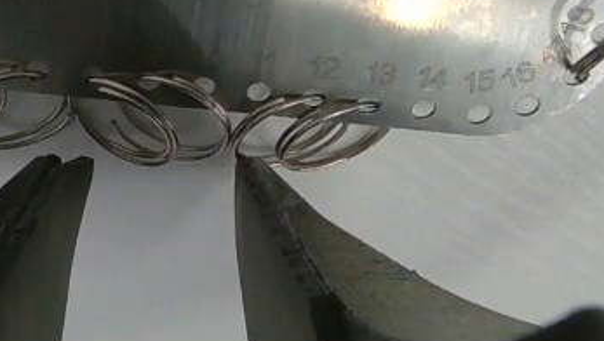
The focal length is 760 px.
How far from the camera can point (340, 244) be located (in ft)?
0.332

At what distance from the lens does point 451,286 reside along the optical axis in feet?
0.624

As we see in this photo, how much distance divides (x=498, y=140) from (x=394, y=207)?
26 millimetres

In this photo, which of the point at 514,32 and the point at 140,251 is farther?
the point at 140,251

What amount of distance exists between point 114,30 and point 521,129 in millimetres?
83

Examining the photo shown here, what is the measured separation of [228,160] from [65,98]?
1.42 inches

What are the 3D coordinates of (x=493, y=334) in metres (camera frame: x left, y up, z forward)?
(-0.016, -0.014, 0.071)

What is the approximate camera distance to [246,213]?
0.439 feet

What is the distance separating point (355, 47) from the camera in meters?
0.141

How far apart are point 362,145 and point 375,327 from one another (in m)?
0.087

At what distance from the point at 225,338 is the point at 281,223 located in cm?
9.6

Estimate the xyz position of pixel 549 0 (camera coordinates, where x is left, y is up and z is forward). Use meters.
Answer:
(-0.043, 0.030, 0.140)

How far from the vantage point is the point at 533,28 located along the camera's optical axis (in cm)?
14.3

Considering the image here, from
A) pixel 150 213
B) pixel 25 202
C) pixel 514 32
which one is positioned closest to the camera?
pixel 25 202

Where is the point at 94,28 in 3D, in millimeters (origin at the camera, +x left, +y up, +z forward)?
(37, 25, 130)

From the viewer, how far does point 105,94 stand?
0.138 metres

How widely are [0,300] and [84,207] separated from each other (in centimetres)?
7.1

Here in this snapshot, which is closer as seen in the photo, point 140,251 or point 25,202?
point 25,202

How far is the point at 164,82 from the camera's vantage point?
0.137 m

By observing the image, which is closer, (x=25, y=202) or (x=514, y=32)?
(x=25, y=202)

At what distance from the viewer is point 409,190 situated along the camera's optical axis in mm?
167

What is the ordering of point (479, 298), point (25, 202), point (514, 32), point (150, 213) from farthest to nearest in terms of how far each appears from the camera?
1. point (479, 298)
2. point (150, 213)
3. point (514, 32)
4. point (25, 202)

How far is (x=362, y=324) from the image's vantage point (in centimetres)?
7.2
